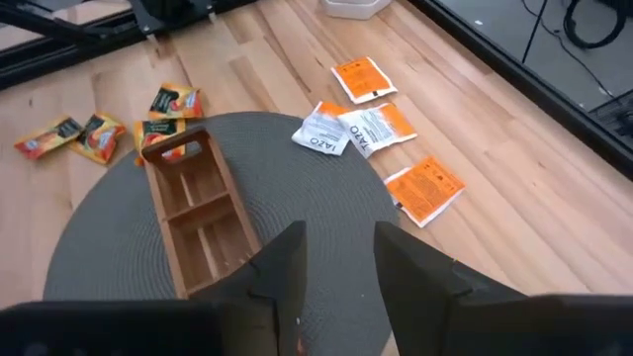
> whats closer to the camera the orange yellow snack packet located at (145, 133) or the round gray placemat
round gray placemat
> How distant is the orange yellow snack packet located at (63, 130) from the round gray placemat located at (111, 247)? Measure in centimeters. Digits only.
21.1
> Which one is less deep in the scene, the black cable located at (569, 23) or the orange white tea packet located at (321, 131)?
orange white tea packet
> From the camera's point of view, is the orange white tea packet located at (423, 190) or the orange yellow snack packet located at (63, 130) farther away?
orange yellow snack packet
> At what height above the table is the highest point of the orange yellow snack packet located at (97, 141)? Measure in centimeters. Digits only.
1.7
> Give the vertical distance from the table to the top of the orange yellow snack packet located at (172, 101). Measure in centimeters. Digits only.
1.7
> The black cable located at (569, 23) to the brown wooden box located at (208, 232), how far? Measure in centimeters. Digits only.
215.7
